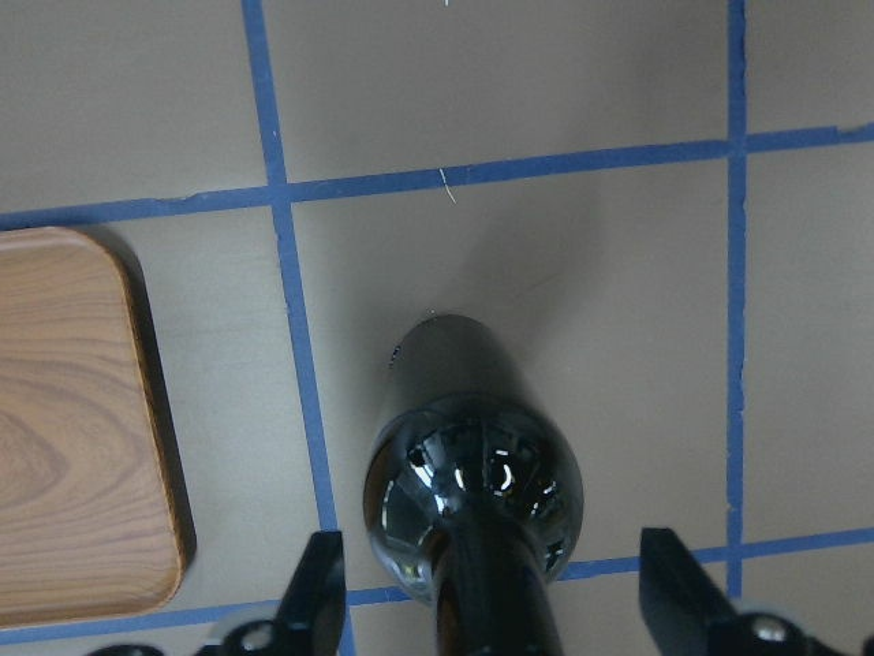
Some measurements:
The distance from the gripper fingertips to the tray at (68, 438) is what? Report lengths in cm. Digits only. 28.8
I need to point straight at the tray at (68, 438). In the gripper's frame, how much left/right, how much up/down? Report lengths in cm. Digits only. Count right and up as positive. -21.8, -2.2
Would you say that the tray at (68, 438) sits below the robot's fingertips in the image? no
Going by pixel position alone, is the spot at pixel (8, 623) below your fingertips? yes
